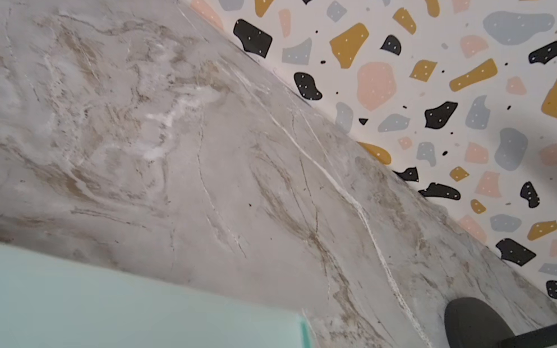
Query: Give the depth of pixel [378, 165] relative to the camera. Answer in centimeters. Answer in JSON.
Result: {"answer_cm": 54.5}
Query: Which is nearer to us in this shot, pixel [384, 270] or pixel [252, 213]? Answer in JSON.
Result: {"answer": "pixel [252, 213]"}
Query: how far away is pixel [383, 330] from the camera in this shot
Answer in centimeters. Answer in JSON.
Result: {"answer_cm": 36.5}
Query: What depth would a depth sensor at the camera report for pixel [35, 10] (centimeters)? Answer in JSON.
Result: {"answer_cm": 32.1}
Query: Find the distance between pixel [525, 278] and the camera. Answer in centimeters. Answer in JSON.
Result: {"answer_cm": 61.6}
Query: For the log: distance between pixel [35, 10] and pixel [331, 40] (centimeters)? Answer in JSON.
Result: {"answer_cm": 34.8}
Query: What's the depth of pixel [331, 40] in this frame (centimeters)? Answer in JSON.
Result: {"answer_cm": 52.0}
